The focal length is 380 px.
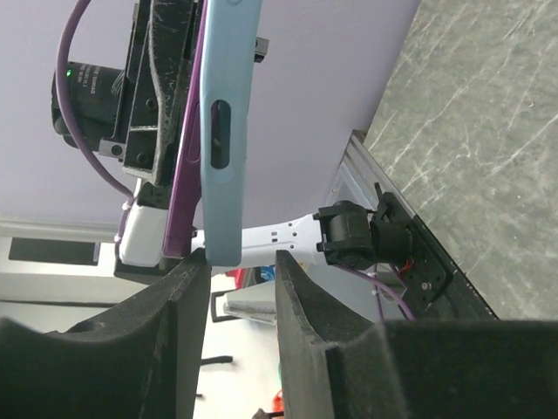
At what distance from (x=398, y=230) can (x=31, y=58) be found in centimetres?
64.7

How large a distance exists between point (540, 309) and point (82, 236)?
0.791 metres

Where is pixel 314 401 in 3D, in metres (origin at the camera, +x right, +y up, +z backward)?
(0.005, -0.029, -0.058)

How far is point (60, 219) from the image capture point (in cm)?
77.9

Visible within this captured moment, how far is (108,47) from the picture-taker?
61.3 cm

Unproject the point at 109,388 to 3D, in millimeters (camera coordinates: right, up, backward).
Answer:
(-24, -25, -52)

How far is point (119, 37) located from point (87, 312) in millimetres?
3165

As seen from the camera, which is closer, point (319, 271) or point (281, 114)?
point (281, 114)

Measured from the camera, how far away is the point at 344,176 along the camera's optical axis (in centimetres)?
81.6

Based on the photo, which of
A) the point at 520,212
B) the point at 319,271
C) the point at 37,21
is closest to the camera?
the point at 520,212

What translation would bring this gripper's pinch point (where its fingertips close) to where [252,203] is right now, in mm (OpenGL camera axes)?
(-48, 31, -716)

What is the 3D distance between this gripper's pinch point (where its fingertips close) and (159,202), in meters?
0.242

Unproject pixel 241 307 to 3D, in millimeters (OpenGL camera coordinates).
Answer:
(-96, -244, -940)

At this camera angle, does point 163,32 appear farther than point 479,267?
No

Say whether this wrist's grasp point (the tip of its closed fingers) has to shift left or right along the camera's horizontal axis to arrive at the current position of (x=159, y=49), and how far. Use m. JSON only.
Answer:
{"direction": "left", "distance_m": 0.044}

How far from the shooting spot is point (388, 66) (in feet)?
2.362

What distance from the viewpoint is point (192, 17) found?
19.4cm

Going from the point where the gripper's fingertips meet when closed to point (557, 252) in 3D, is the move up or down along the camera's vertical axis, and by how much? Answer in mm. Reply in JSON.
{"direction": "down", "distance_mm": 24}

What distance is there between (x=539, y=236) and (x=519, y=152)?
0.095m

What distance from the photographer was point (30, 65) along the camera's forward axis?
59.8 cm

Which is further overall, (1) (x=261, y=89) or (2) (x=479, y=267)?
(1) (x=261, y=89)

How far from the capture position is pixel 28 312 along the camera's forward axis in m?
3.039

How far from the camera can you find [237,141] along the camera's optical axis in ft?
0.339

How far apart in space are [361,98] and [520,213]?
0.411 m

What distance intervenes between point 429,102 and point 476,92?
0.090m

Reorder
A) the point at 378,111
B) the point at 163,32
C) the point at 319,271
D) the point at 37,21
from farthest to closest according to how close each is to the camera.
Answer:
the point at 319,271 > the point at 378,111 > the point at 37,21 > the point at 163,32

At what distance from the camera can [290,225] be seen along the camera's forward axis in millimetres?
548
